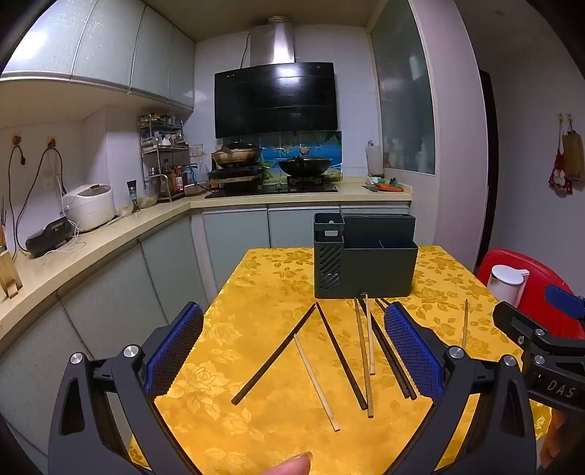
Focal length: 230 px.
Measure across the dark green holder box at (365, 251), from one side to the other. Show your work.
Physical size ≈ 15.7 cm
Opposite edges: (365, 214), (365, 292)
Apparent size = 292 − 214 = 78 px
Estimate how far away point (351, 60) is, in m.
1.245
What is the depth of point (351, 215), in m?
0.435
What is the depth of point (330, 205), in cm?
109.8
